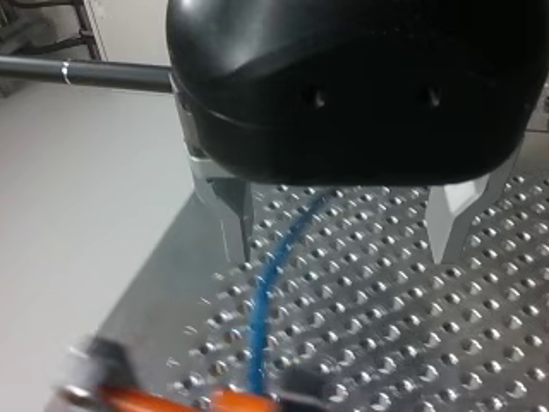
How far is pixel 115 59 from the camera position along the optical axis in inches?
74.86

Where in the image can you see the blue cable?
(265,301)

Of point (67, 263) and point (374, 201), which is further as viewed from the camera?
point (67, 263)

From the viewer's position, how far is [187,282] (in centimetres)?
31.1

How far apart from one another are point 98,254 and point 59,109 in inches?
31.93

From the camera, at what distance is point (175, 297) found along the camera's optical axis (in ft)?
0.992

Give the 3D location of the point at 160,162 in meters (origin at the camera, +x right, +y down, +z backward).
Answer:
(-0.349, -0.134, -1.627)

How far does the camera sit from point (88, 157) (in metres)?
1.673

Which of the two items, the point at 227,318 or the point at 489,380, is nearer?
the point at 489,380

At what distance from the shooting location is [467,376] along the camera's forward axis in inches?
9.72

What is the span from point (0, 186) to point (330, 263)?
5.034 ft

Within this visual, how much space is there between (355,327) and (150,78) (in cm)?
42.5

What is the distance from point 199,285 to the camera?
308 millimetres

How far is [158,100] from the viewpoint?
75.69 inches

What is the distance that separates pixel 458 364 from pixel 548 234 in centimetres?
12.0

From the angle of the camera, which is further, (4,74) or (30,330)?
(30,330)

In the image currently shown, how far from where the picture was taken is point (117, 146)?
170.5 cm

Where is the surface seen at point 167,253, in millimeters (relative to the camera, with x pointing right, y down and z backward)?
(-67, 30, -332)
